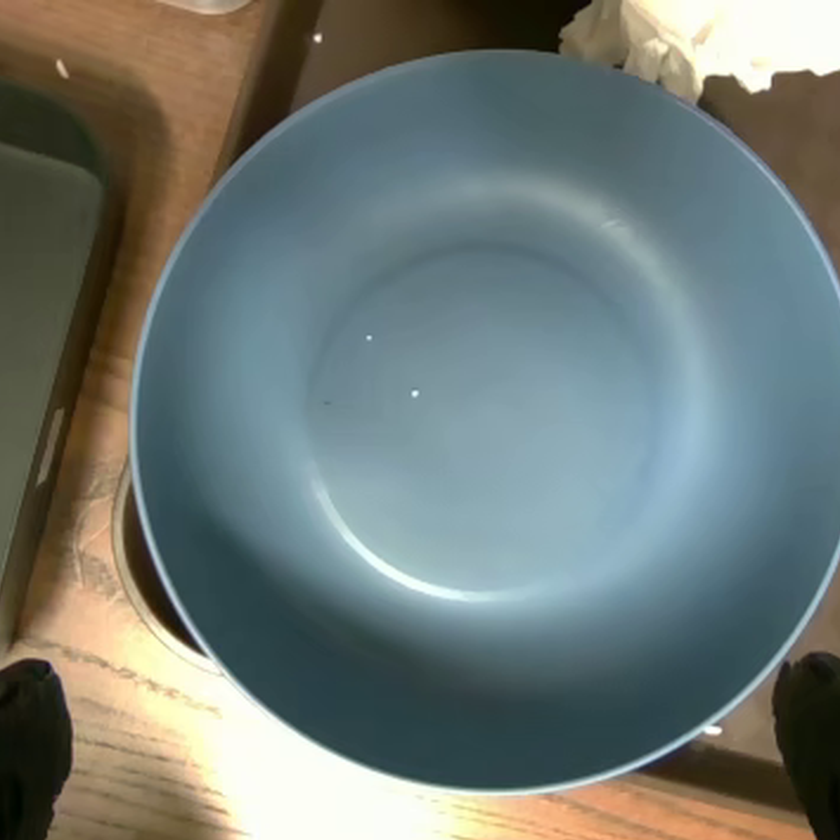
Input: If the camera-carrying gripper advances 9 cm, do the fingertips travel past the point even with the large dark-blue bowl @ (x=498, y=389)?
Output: no
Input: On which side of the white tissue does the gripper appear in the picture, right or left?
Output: left
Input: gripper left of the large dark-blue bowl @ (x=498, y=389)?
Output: yes
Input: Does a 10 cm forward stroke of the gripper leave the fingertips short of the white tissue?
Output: yes
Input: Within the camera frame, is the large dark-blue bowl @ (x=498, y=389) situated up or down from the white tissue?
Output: down
